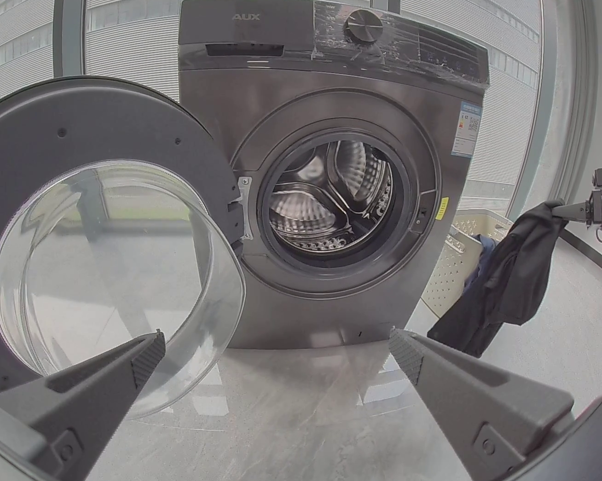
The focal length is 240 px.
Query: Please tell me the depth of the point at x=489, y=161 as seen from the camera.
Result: 140.3cm.
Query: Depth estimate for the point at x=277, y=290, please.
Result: About 55.4cm from the camera.
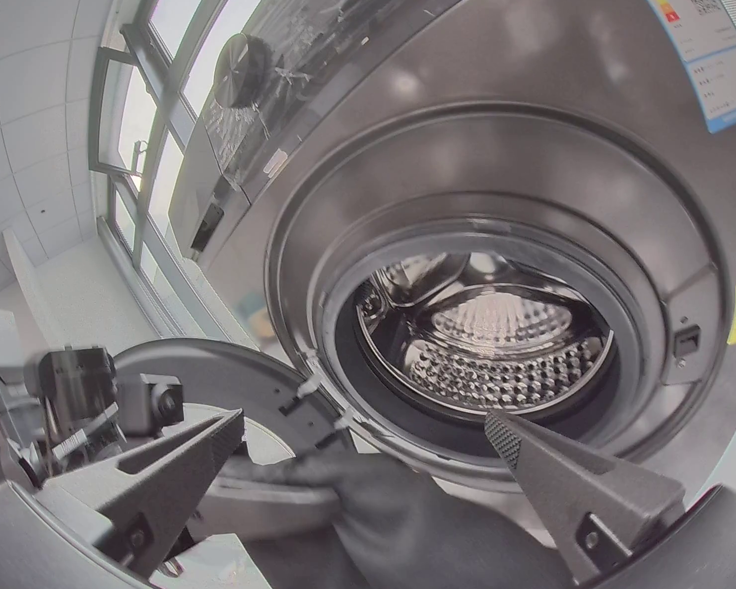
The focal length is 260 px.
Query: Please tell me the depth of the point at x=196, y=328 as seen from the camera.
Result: 271.5cm.
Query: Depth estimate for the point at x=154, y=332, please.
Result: About 284.0cm from the camera.
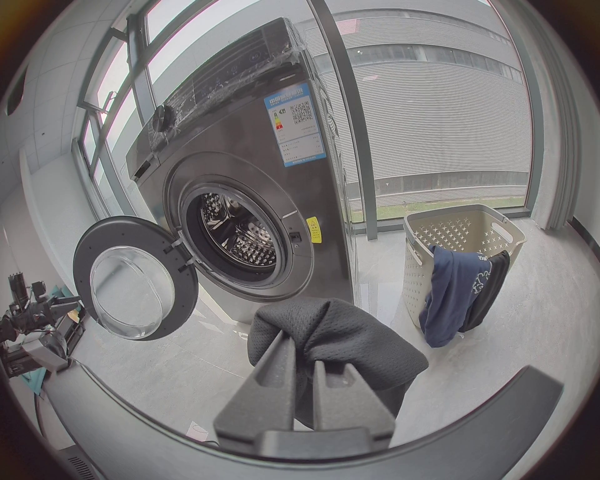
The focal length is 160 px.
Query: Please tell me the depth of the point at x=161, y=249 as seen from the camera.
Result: 39.9cm.
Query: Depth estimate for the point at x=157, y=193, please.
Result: About 36.0cm from the camera.
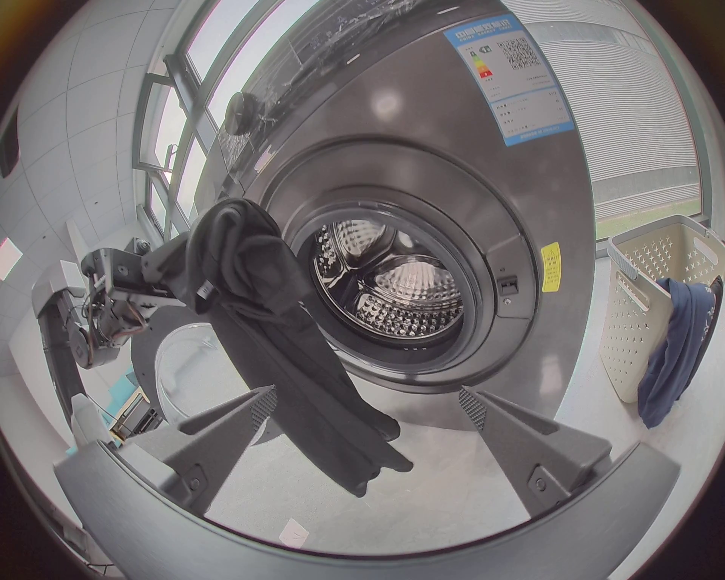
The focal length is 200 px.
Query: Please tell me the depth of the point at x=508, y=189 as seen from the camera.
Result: 13.2cm.
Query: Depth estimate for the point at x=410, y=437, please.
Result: About 49.7cm from the camera.
